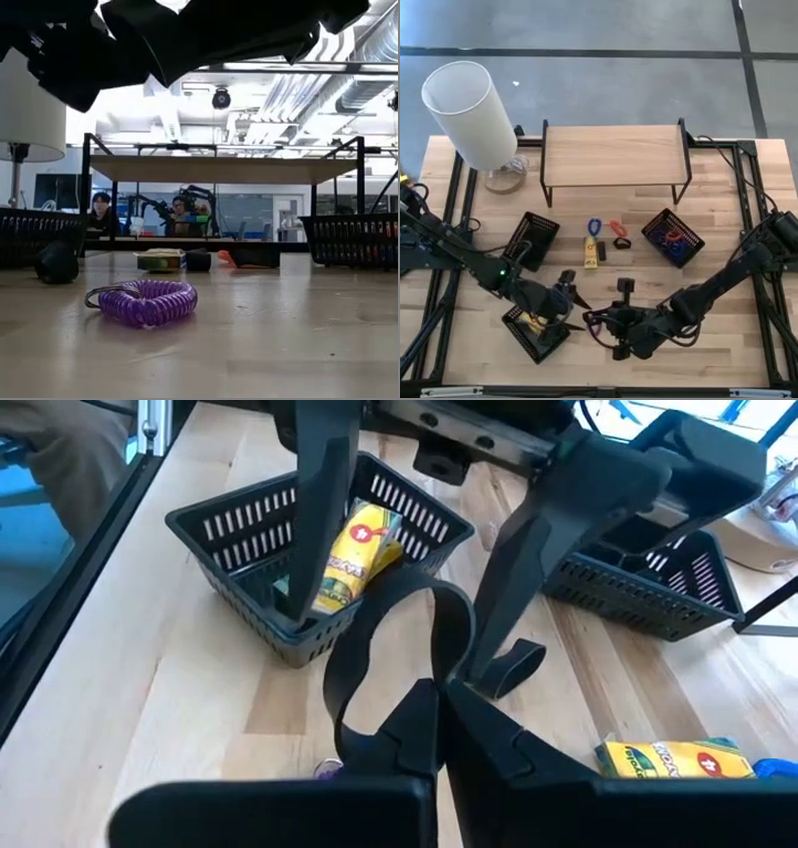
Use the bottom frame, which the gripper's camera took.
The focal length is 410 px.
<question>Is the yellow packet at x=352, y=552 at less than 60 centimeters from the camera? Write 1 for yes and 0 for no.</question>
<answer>1</answer>
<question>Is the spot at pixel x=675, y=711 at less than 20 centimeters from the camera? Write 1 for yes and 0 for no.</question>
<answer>0</answer>
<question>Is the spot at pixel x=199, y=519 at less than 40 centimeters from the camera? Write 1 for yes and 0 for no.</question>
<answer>1</answer>
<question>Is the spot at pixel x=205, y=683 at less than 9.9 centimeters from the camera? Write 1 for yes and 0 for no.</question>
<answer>0</answer>
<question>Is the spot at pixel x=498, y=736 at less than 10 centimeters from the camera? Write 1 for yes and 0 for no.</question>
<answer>1</answer>
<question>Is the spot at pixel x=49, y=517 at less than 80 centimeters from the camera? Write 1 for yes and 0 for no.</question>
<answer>0</answer>
